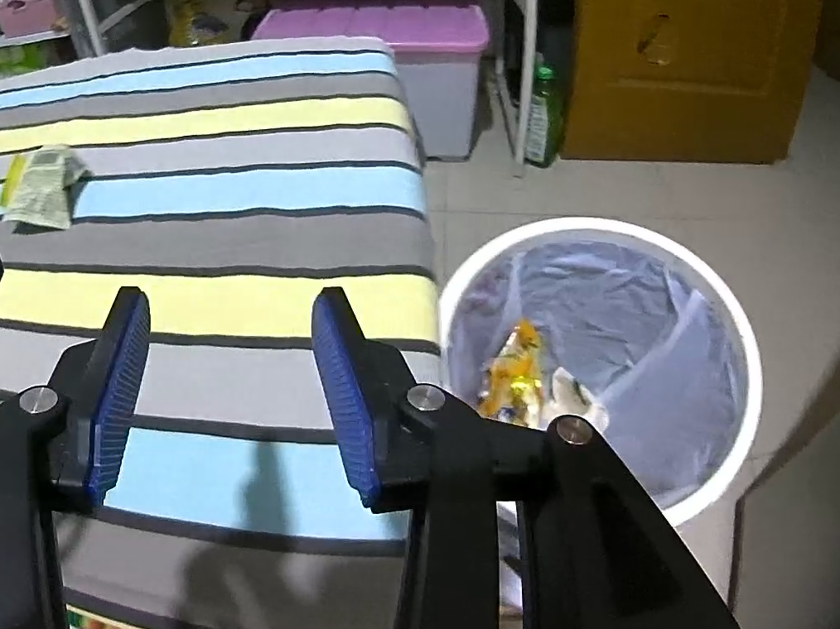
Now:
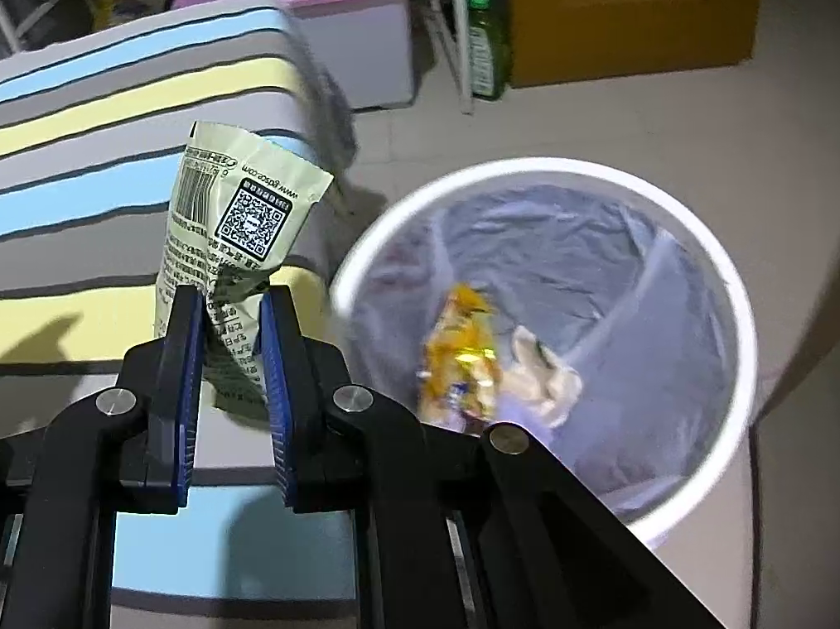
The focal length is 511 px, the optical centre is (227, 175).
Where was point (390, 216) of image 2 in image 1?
[483, 250]
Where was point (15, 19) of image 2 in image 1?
[99, 14]
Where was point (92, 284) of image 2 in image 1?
[237, 270]
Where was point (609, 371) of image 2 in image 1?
[634, 410]
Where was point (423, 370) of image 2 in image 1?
[484, 390]
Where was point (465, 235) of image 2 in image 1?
[535, 277]
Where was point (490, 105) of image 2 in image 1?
[538, 172]
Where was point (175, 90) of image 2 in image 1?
[303, 112]
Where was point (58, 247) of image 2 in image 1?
[197, 234]
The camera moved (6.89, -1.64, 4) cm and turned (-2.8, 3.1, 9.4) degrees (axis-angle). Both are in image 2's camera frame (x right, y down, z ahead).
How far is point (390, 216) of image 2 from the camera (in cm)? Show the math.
Same point in image 1: (483, 250)
Lens distortion: too large to triangulate
Depth by eye: about 28.9 cm
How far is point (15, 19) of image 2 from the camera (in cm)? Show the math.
Same point in image 1: (99, 14)
Lens distortion: too large to triangulate
Depth by eye: about 114.2 cm
